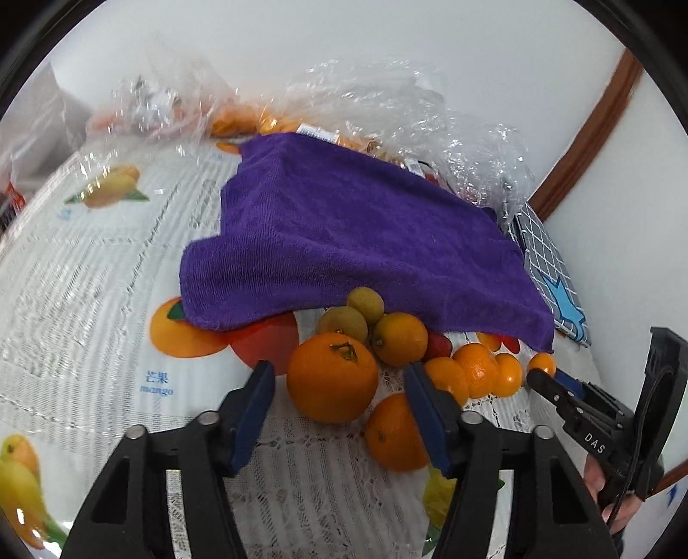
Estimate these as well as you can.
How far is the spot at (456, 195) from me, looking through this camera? about 38.5cm
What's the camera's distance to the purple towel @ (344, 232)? about 21.9cm
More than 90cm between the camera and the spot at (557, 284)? nope
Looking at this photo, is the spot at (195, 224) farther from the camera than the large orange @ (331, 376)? yep
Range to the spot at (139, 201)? about 15.6cm
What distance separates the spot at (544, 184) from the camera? about 53.3cm
